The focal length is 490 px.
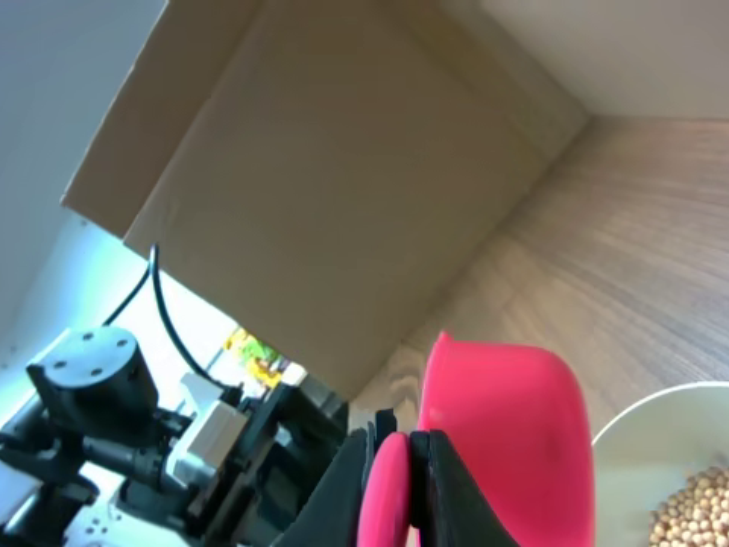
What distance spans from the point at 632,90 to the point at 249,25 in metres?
0.642

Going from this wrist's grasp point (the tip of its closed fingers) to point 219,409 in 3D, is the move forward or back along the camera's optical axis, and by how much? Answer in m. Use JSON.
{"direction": "forward", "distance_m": 0.212}

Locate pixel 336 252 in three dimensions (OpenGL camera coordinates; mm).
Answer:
(-55, 42, -1008)

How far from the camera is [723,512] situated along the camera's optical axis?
10.63 inches

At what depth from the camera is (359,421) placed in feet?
3.327

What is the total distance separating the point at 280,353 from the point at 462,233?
0.470 metres

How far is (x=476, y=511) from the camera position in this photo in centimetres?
6.2

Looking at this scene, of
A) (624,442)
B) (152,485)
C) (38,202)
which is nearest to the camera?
(624,442)

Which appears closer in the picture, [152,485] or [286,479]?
[152,485]

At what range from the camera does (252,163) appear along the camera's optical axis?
0.958 m

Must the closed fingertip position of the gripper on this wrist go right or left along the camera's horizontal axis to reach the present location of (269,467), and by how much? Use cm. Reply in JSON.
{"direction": "left", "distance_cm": 7.8}

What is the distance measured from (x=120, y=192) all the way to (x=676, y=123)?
3.189ft

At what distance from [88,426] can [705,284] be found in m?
0.529

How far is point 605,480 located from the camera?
1.040ft

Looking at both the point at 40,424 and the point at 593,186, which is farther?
the point at 593,186

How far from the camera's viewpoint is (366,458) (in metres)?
0.080

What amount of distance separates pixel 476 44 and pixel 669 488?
785 mm

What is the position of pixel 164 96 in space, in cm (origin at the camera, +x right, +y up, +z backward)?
(-36.4, 32.5, -92.6)

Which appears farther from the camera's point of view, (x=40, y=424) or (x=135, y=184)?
(x=135, y=184)

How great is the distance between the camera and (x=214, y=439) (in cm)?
29.9

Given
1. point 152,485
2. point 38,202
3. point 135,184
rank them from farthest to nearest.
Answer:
1. point 38,202
2. point 135,184
3. point 152,485

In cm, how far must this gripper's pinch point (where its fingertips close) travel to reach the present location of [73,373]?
30.8

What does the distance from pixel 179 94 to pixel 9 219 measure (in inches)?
65.98

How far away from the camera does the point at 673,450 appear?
0.998 feet

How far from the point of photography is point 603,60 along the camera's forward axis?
66.3 centimetres

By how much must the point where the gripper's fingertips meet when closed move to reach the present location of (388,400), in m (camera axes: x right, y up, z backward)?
(0.040, -0.207, -0.847)

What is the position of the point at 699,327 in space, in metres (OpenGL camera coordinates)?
(0.305, -0.049, -0.424)
